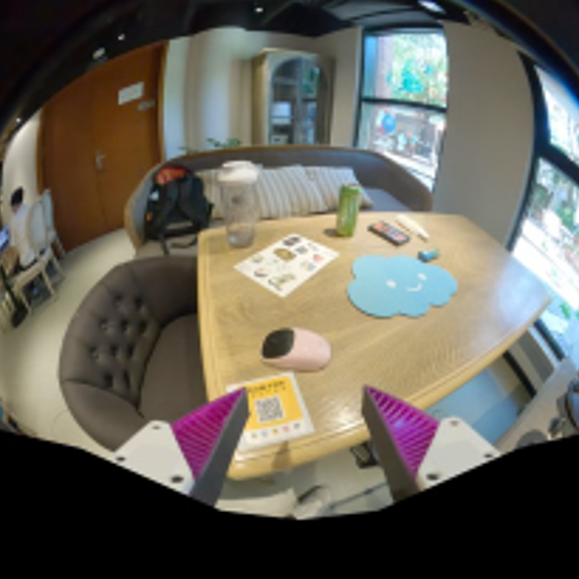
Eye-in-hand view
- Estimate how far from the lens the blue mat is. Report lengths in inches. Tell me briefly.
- It's roughly 20.1 inches from the lens.
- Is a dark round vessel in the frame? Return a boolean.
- False
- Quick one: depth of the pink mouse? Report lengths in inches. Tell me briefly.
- 13.5 inches.
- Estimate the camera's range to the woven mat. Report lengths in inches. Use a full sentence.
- I can't answer that: there isn't a woven mat in the photo.
